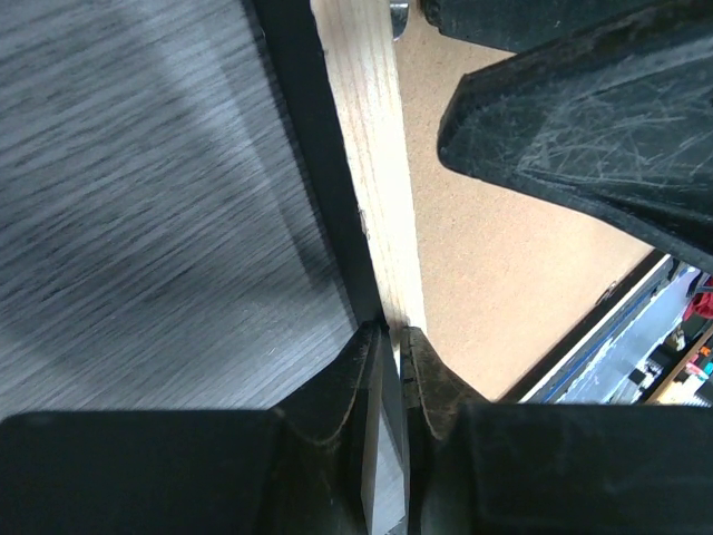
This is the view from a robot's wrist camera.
### Is the distance from the camera to point (x=106, y=125) smaller than the distance from the camera to point (x=705, y=57)?
(1) Yes
(2) No
(2)

### When you look at this photo, can you tell me which of the two, point (x=647, y=37) or point (x=139, y=378), is positioned farther away from the camera that took it?
(1) point (x=647, y=37)
(2) point (x=139, y=378)
(2)

### Distance from camera to point (x=233, y=359): does it exceed 30 centimetres?
(1) Yes
(2) No
(2)

